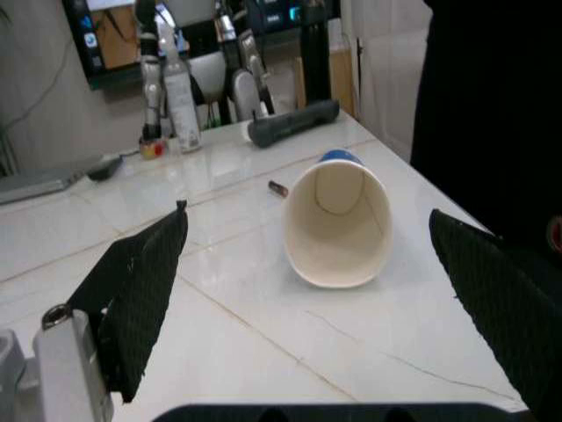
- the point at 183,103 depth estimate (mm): 659
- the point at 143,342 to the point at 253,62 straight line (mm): 1052
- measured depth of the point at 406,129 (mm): 1495
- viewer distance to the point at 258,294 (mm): 265
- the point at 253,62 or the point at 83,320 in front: point at 83,320
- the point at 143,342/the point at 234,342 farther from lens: point at 234,342
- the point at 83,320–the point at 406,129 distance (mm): 1641
